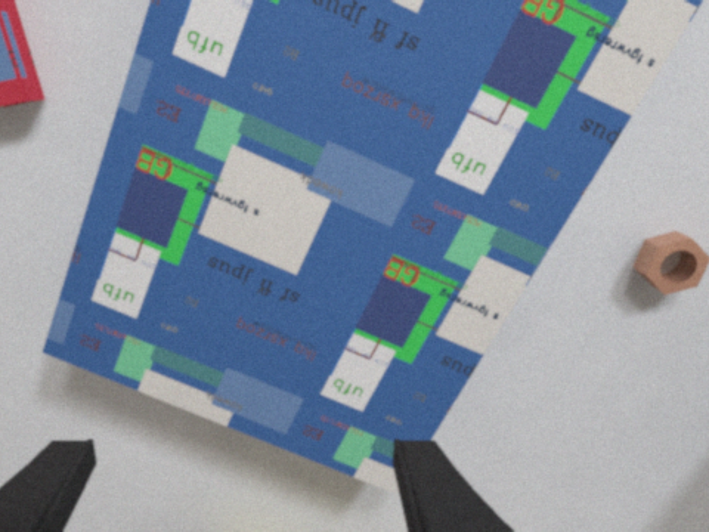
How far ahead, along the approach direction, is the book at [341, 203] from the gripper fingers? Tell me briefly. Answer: Close to 6.6 cm.
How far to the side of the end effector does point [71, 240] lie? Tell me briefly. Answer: 6.6 cm to the left, roughly.
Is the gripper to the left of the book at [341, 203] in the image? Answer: Yes.
